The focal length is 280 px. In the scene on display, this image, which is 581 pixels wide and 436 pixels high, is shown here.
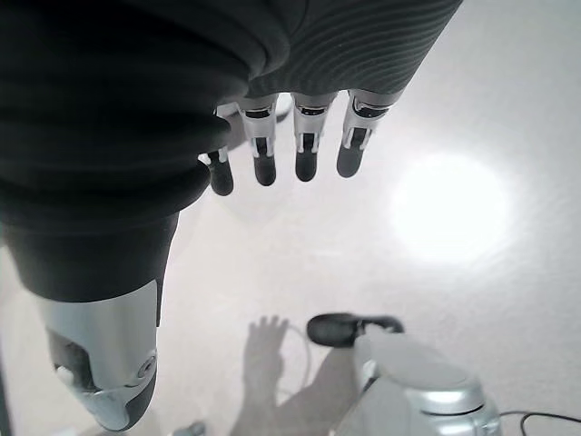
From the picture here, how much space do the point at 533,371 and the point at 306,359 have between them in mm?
394

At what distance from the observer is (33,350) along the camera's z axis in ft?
2.67

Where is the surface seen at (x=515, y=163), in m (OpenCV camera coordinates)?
(0.406, -0.103, 0.497)

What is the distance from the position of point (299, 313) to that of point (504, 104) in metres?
0.56

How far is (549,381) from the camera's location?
0.46 m

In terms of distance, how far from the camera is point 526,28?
1.680 feet

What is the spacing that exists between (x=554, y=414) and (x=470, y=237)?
0.31 metres

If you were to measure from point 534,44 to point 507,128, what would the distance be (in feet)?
0.55

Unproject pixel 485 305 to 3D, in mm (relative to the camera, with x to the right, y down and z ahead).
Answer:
(350, 147, 495)

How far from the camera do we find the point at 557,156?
0.48m

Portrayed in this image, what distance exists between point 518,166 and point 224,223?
1.978 feet

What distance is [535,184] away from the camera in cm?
48.3

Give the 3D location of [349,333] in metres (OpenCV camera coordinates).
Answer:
(0.122, 0.216, 0.543)

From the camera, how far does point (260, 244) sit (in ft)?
2.13

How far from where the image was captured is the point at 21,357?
0.82 metres

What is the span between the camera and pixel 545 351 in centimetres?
46.4

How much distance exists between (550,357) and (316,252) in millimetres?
431

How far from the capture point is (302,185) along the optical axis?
63.0 cm
